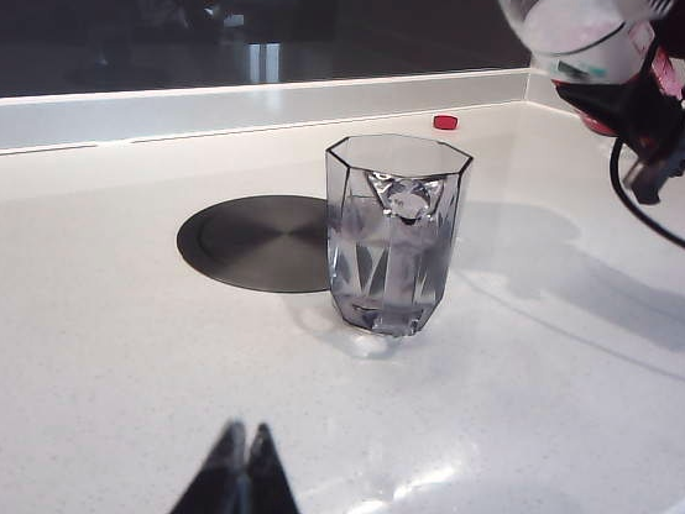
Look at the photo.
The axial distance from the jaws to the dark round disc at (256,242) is 31 cm.
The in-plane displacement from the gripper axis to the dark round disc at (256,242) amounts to 3 cm left and 15 cm down.
